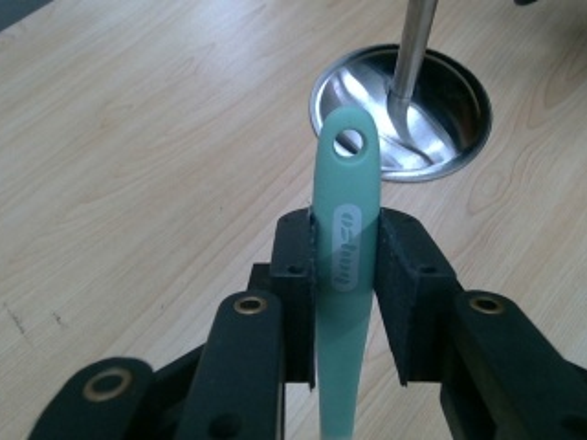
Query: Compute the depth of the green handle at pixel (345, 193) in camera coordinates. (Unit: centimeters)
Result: 9.7 centimeters
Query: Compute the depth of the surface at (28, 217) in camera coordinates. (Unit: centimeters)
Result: 30.9 centimeters
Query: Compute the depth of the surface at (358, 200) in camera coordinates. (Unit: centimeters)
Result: 9.8 centimeters
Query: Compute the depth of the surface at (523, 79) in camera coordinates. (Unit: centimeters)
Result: 33.3 centimeters
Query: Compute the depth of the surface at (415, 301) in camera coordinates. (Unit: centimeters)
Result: 7.7 centimeters
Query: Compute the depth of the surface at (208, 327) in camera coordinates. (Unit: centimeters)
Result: 25.9 centimeters
